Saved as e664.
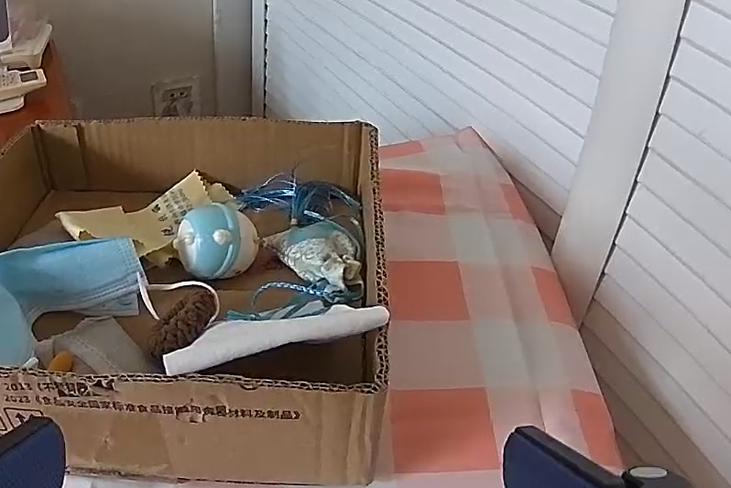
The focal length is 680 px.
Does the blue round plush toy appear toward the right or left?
left
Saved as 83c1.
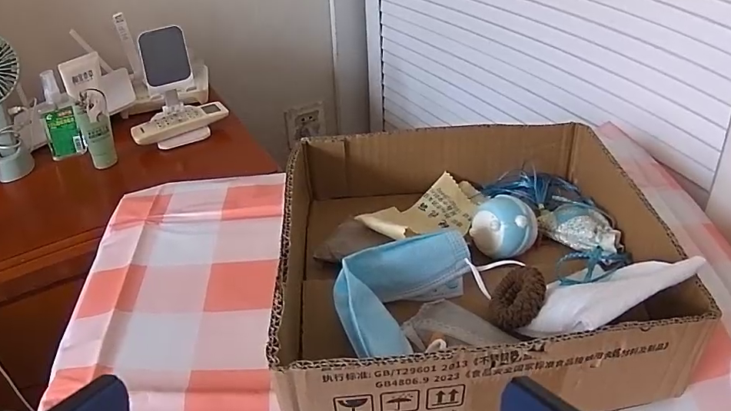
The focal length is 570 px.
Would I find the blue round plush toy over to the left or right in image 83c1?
right
